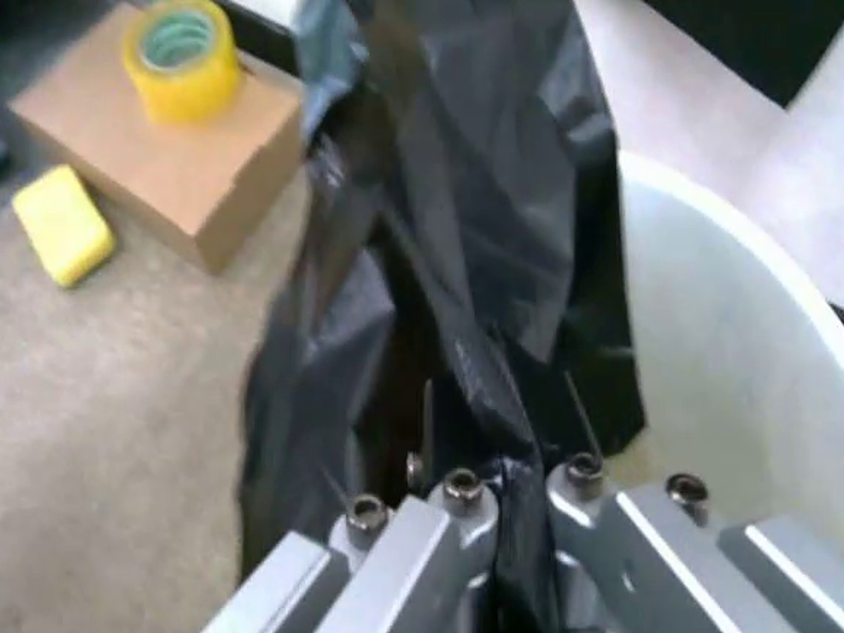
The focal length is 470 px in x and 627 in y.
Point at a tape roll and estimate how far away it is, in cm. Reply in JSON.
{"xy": [178, 50], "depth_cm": 58.2}
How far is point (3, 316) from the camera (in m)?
0.507
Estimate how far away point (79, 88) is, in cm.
57.0
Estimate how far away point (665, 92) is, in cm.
44.3
